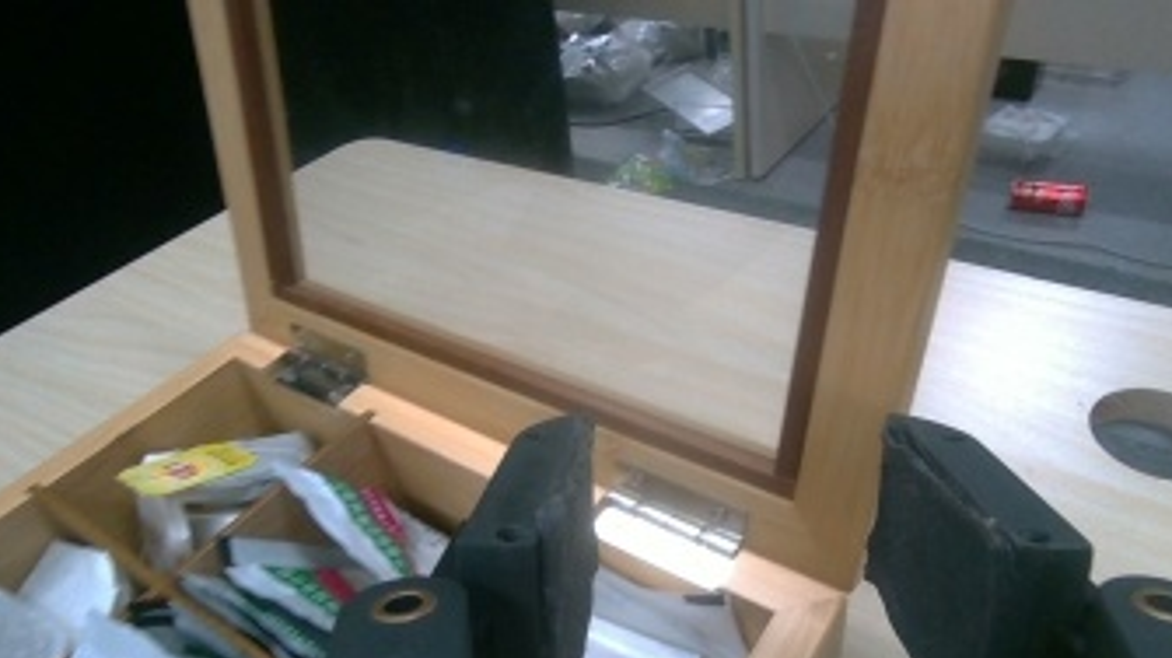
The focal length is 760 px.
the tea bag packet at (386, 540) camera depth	20.2 cm
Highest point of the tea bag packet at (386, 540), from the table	8.2 cm
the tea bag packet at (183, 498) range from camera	22.1 cm
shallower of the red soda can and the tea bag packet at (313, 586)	the tea bag packet
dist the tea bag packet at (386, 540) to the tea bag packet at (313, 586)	2.2 cm
